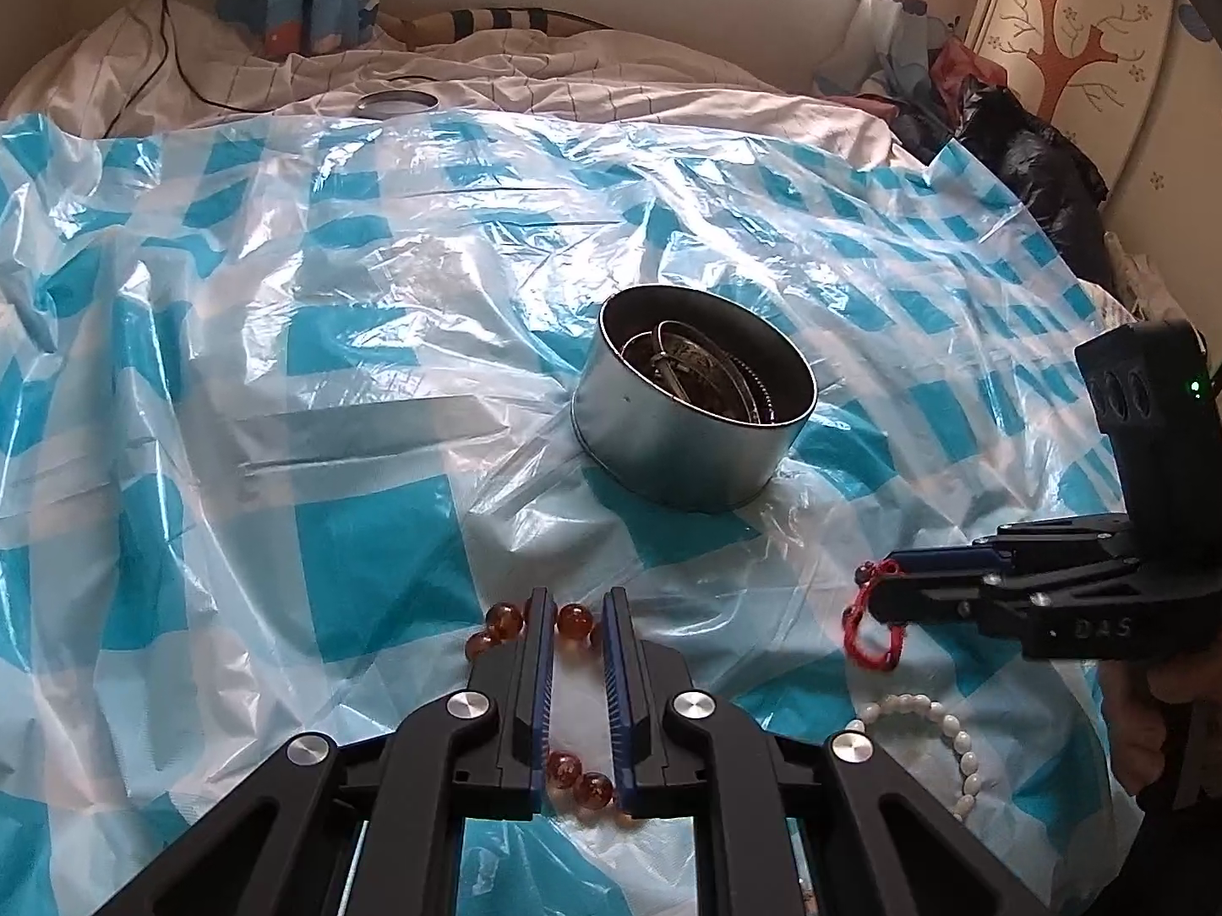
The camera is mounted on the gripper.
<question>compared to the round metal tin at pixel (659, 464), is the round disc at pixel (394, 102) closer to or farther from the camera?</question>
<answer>farther</answer>
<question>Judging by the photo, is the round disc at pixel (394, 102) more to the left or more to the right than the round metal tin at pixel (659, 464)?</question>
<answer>left</answer>
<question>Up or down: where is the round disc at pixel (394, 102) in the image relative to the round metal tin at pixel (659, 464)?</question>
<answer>up</answer>
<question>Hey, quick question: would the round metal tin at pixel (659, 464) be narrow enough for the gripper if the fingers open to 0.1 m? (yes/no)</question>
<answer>Yes.</answer>
